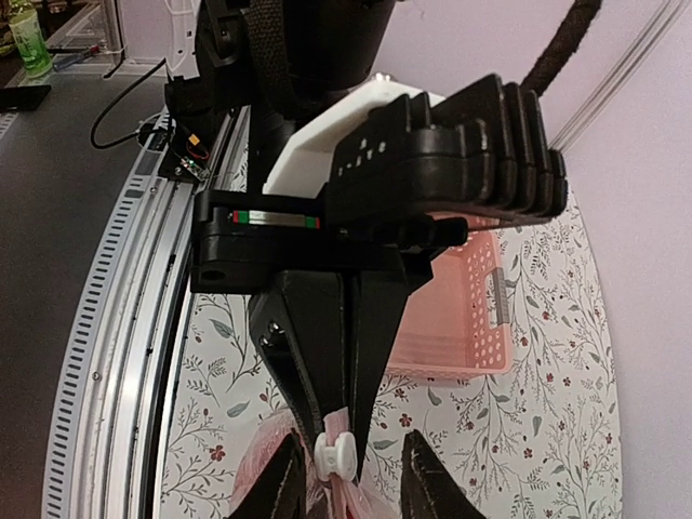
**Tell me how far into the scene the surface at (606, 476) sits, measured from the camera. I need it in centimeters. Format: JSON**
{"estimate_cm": 43.0}

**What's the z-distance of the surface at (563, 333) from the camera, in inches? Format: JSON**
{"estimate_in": 21.3}

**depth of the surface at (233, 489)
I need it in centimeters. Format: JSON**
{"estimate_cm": 33.7}

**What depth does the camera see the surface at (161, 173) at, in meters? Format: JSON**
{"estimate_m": 0.497}

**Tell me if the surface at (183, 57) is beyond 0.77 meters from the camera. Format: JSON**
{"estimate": false}

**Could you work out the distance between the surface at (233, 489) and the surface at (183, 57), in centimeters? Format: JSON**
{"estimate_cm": 51.4}

